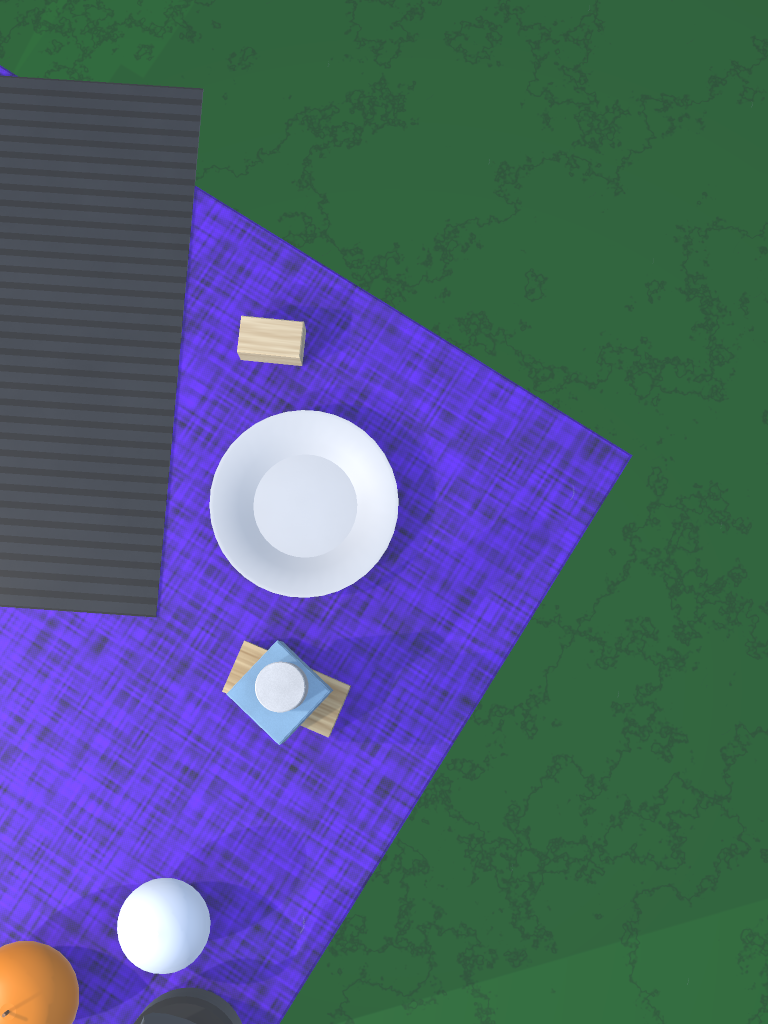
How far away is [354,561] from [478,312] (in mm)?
976

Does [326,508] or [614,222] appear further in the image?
[614,222]

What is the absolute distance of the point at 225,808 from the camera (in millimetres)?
1013

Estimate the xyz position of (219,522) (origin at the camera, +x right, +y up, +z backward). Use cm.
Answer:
(-12.6, -0.8, -102.1)

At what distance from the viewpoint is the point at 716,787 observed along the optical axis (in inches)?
72.63

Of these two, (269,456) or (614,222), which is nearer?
(269,456)

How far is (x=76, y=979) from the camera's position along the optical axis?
0.968m

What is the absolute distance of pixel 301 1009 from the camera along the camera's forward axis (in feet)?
5.946

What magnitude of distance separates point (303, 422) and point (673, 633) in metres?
0.989

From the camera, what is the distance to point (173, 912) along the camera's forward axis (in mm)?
945

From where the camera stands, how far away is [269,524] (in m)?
1.035

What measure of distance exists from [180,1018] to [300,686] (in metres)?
0.249

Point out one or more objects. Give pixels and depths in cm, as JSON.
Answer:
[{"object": "plate", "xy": [304, 503], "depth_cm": 103.7}, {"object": "ball", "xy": [163, 925], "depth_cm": 93.9}]

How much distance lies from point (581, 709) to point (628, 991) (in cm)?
38.2

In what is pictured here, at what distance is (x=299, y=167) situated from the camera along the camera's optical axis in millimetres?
1956

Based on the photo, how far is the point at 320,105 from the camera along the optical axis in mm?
1967

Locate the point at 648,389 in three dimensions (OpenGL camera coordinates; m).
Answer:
(0.378, 0.175, -1.913)

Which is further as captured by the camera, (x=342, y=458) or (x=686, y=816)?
(x=686, y=816)
